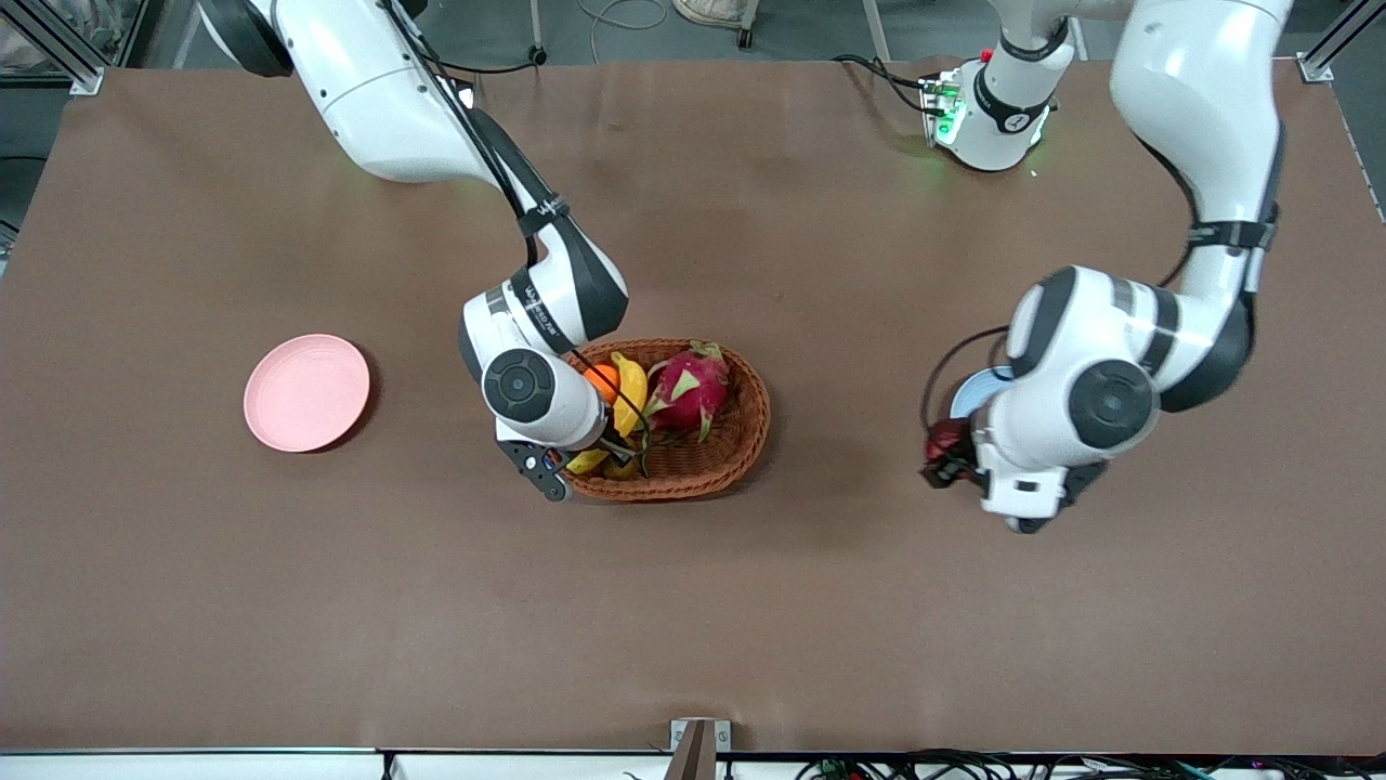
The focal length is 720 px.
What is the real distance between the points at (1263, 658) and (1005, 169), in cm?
84.7
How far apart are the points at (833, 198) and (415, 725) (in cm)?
105.3
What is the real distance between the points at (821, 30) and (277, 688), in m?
2.44
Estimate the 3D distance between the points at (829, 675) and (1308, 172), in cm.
123.6
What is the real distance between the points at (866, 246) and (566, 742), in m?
0.90
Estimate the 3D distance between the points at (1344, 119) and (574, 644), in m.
1.64
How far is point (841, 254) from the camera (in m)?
1.23
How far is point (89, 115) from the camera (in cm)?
134.9
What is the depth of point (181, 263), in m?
1.24
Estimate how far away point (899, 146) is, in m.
1.31
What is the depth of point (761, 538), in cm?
106.4
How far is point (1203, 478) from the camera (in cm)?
107.8
